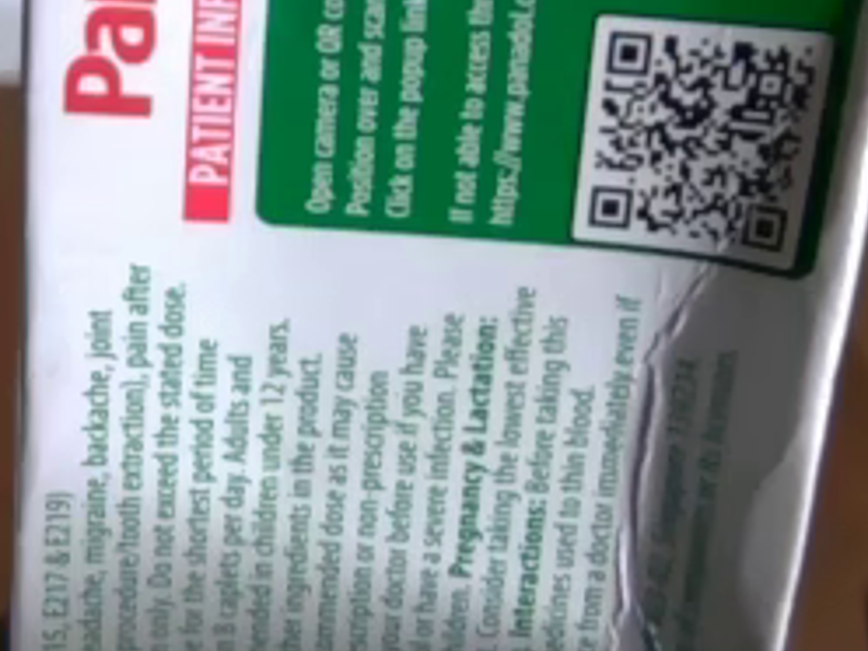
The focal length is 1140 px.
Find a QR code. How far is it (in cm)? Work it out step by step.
Pixel: (701, 134)
Edge pixels: (684, 253), (718, 24)
Size in the image = √((718 - 684)² + (253 - 24)²) = 232 px
Physical size ≈ 1.3 cm
Distance = focal length × physical size / size in the image = 1140 × 1.3 / 232 = 6.4 cm
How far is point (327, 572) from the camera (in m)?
0.07
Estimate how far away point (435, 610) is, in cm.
6.8
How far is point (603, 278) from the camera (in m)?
0.06
